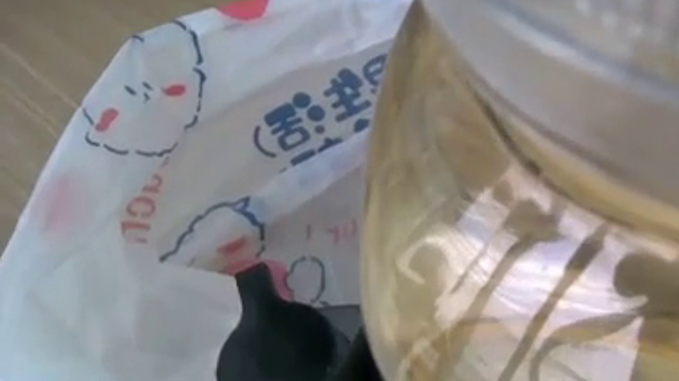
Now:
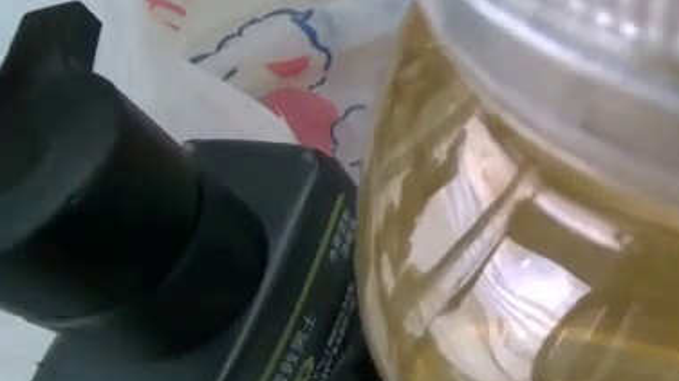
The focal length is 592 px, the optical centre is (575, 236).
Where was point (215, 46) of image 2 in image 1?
[175, 244]
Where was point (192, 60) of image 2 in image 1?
[160, 259]
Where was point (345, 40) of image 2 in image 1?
[275, 214]
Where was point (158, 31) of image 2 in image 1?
[132, 247]
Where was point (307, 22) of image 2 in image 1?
[247, 208]
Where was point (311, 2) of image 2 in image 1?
[241, 193]
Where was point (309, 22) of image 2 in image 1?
[248, 207]
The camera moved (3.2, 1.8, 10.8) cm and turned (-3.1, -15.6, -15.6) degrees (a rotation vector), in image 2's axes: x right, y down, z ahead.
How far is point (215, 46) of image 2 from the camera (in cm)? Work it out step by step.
Match in image 1: (175, 244)
Lens distortion: small
Corrected for the turn = (175, 244) rotated by (3.1, 15.6, 15.6) degrees = (389, 138)
Shift in x = 389 - 215 = 174 px
Pixels from centre = 389 - 575 = -186 px
Depth = (focal length * move right - pixels from centre * move ahead) / shift = (592 * 3.2 - (-186) * 10.8) / 174 = (1894.4 - (-2008.8)) / 174 = 3903.2 / 174 = 22.4 cm
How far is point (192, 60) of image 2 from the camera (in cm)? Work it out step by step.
Match in image 1: (160, 259)
Lens distortion: small
Corrected for the turn = (160, 259) rotated by (3.1, 15.6, 15.6) degrees = (375, 148)
Shift in x = 375 - 192 = 183 px
Pixels from centre = 375 - 575 = -200 px
Depth = (focal length * move right - pixels from centre * move ahead) / shift = (592 * 3.2 - (-200) * 10.8) / 183 = (1894.4 - (-2160)) / 183 = 4054.4 / 183 = 22.2 cm
